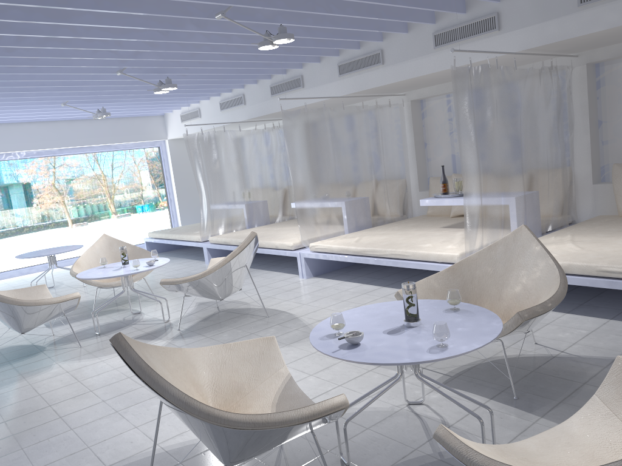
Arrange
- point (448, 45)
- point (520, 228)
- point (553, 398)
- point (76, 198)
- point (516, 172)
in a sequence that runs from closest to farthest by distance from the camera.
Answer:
point (553, 398) → point (520, 228) → point (516, 172) → point (448, 45) → point (76, 198)

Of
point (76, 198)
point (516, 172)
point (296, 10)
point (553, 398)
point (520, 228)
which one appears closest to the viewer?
point (553, 398)

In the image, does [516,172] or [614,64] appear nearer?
[516,172]

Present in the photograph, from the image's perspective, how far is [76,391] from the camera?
138 inches

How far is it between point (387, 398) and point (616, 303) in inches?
83.8

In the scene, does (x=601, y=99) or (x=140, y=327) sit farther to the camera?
(x=601, y=99)

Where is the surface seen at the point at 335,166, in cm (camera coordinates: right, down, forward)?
(29, -77, 627)

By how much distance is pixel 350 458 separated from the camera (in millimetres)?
2263

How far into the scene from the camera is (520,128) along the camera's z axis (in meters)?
4.56

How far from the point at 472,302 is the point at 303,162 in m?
3.12

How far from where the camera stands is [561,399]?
8.60 ft

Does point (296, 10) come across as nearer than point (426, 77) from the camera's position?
Yes

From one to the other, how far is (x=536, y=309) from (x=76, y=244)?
10205 millimetres

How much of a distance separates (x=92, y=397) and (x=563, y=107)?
4.61 meters

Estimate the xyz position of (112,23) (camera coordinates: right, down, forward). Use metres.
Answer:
(-1.47, -1.56, 4.00)

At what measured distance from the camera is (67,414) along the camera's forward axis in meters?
3.17

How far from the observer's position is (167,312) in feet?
16.3

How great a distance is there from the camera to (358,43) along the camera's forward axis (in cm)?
607

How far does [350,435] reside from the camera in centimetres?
253

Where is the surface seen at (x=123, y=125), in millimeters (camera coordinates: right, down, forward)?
(-3384, -1941, 9698)

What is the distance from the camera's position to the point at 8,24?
3879mm

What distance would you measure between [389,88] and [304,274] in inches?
94.8

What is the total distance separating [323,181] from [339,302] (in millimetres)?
1783
